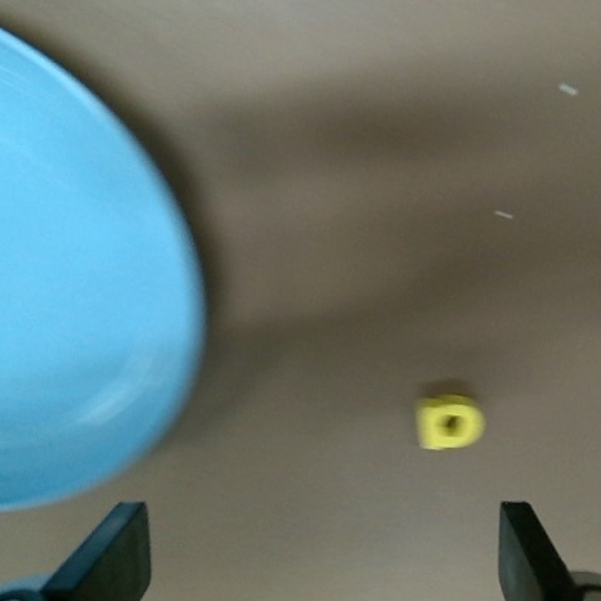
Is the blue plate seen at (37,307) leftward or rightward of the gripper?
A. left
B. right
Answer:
A. left
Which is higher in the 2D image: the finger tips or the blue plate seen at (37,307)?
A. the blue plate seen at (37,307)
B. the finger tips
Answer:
A. the blue plate seen at (37,307)
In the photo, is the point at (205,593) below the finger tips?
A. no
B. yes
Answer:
B. yes
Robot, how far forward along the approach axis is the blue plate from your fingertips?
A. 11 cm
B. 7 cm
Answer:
B. 7 cm
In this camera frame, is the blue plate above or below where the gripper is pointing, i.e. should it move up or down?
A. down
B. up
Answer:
B. up
